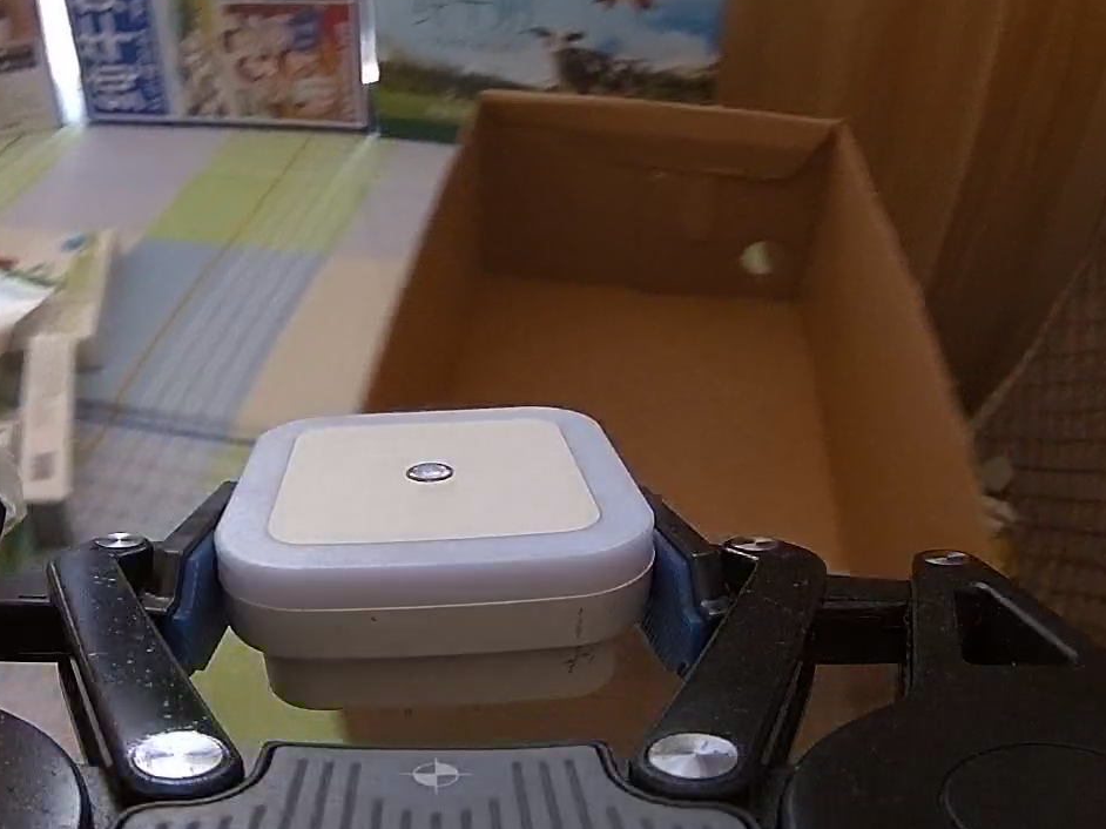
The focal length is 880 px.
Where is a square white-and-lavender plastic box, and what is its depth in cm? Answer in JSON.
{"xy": [400, 558], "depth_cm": 10.2}
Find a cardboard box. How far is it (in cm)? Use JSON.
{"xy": [694, 277], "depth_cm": 53.0}
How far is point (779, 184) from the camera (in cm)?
48.1
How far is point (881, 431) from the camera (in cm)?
35.2
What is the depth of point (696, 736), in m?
0.060
